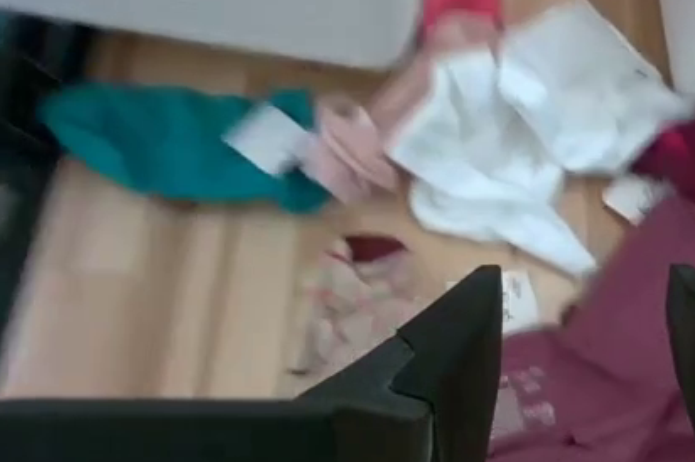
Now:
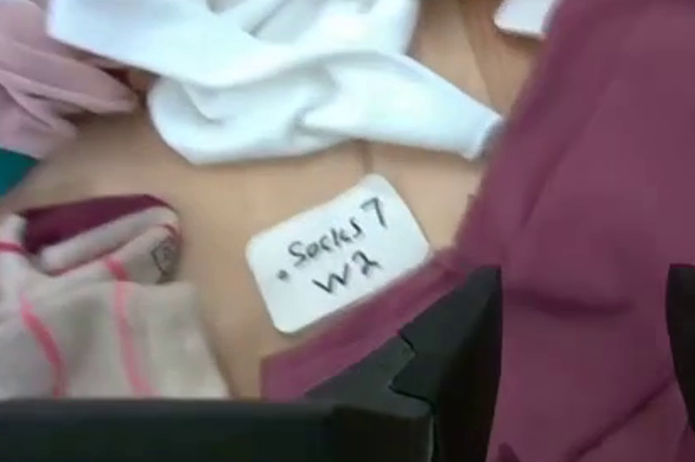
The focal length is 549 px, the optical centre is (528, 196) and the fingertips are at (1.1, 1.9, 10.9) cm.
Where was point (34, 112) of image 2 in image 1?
[361, 186]
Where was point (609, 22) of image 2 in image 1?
[667, 239]
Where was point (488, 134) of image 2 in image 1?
[586, 269]
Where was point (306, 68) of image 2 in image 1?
[503, 202]
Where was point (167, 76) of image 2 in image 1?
[428, 183]
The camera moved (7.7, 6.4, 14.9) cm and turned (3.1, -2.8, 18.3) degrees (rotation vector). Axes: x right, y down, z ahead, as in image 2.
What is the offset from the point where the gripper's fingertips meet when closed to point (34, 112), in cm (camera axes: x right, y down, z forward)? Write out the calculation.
Match in image 1: (361, 186)
Lens distortion: small
Without the rotation = (361, 186) rotated by (-3.1, 2.8, -18.3) degrees = (399, 263)
Disparity in x = 399 − 34 = 365 px
Pixels from centre = 399 − 528 = -129 px
Depth = (focal length × move right − pixels from centre × move ahead) ÷ disparity = (549 × 7.7 − (-129) × 14.9) ÷ 365 = (4227.3 − (-1922.1)) ÷ 365 = 6149.4 ÷ 365 = 16.8 cm
Right of the camera ≈ -15.3 cm
Down from the camera ≈ -2.6 cm
Offset = (right, down, depth) − fingertips = (-15.3, -2.6, 16.8) − (1.1, 1.9, 10.9) = (-16.4, -4.5, 5.9) cm
Would closing now pinch that exact spot? no
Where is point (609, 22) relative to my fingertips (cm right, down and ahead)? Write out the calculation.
Match in image 1: (667, 239)
Lens distortion: small
Without the rotation = (667, 239) rotated by (-3.1, 2.8, -18.3) degrees = (707, 218)
Disparity in y = 218 − 22 = 196 px
Pixels from centre = 218 − 196 = 22 px
Depth = (focal length × move down − pixels from centre × move ahead) ÷ disparity = (549 × 6.4 − 22 × 14.9) ÷ 196 = (3513.6 − 327.8) ÷ 196 = 3185.8 ÷ 196 = 16.3 cm
Right of the camera = (x − centre x) × depth ÷ focal length = (609 − 528) × 16.3 ÷ 549 = 2.4 cm
Down from the camera = (y − centre y) × depth ÷ focal length = (22 − 196) × 16.3 ÷ 549 = -5.2 cm
Offset = (right, down, depth) − fingertips = (2.4, -5.2, 16.3) − (1.1, 1.9, 10.9) = (1.3, -7.1, 5.4) cm
Would closing now pinch that exact spot? no
